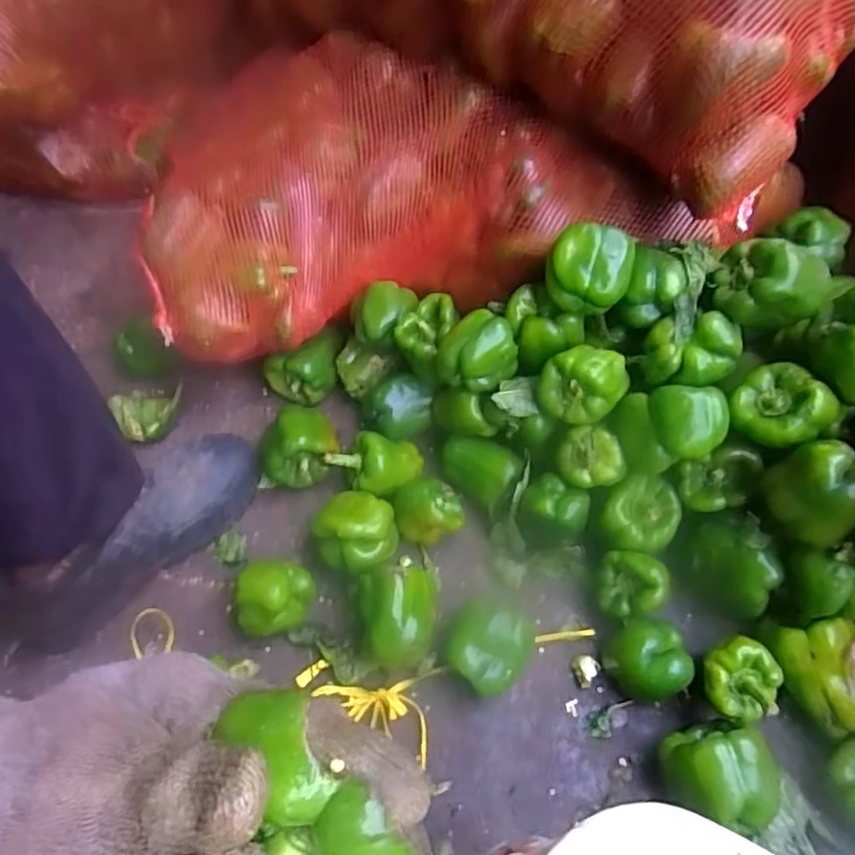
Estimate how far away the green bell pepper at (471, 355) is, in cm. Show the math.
Edge pixels: (479, 308), (478, 393)
Actual size ≈ 8.4 cm
Size in pixels = √((479 − 478)² + (393 − 308)²) = 85 px
Focal length ≈ 610 px
Distance from the camera = focal length × actual size ÷ size in pixels = 610 × 8.4 ÷ 85 = 60.3 cm
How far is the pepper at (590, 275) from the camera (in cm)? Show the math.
Edge pixels: (590, 222), (590, 315)
Actual size ≈ 8.2 cm
Size in pixels = 315 − 222 = 93 px
Distance from the camera = focal length × actual size ÷ size in pixels = 610 × 8.2 ÷ 93 = 53.8 cm
